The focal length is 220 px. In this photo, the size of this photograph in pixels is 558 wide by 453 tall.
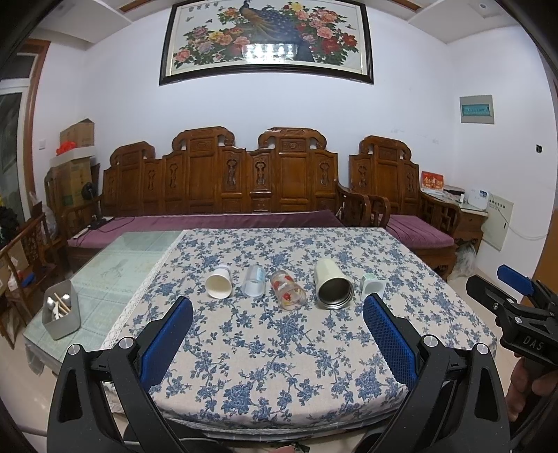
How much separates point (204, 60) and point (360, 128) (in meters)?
1.420

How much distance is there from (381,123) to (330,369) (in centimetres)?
184.5

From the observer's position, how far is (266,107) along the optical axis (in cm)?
144.1

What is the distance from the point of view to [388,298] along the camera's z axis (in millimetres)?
523

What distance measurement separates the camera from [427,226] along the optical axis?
132.7cm

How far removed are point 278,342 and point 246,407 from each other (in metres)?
0.161

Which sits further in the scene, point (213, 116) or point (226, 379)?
point (213, 116)

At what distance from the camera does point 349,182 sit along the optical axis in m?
1.665

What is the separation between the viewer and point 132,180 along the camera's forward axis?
1.511m

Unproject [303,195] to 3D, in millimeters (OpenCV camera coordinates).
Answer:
(184, -313, 1602)

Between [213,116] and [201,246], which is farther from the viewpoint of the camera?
[213,116]

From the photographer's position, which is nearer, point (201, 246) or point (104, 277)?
point (104, 277)

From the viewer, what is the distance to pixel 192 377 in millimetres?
307

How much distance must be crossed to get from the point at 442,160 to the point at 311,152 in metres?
1.371

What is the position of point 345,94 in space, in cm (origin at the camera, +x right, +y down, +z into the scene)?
(53.8, -115.8, 140.7)

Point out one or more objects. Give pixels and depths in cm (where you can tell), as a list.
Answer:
- floral tablecloth [279,348]: 38.9 cm
- small white square cup [372,285]: 51.2 cm
- white paper cup [219,281]: 51.9 cm
- clear plastic cup [254,281]
- cream steel tumbler [332,284]: 51.6 cm
- carved wooden sofa [223,181]: 156.1 cm

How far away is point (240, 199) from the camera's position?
1580mm

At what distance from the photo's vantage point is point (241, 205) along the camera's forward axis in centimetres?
159.2
